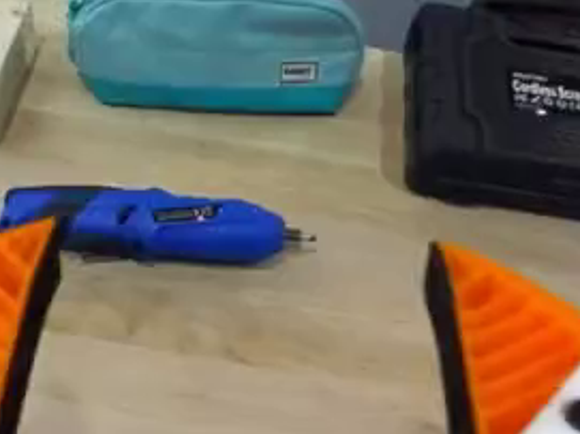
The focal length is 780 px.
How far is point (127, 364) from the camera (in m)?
0.538
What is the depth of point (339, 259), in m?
0.592
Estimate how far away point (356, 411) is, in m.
0.534
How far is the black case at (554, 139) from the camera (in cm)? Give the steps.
True size: about 15.2 cm
Opposite edges: (543, 212), (571, 32)
Apparent size = sqrt((571 - 543)^2 + (212 - 32)^2) = 182 px
Depth = focal length * true size / apparent size = 780 * 15.2 / 182 = 65.1 cm
